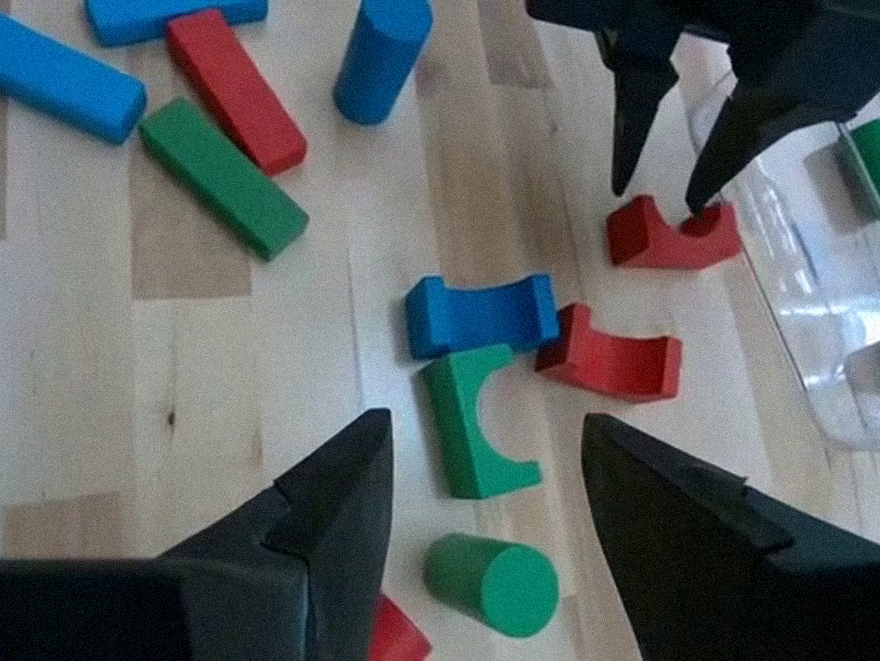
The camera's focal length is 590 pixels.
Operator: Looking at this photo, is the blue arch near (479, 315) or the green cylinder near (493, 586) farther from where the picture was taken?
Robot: the blue arch
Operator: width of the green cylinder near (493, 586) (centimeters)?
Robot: 2.8 cm
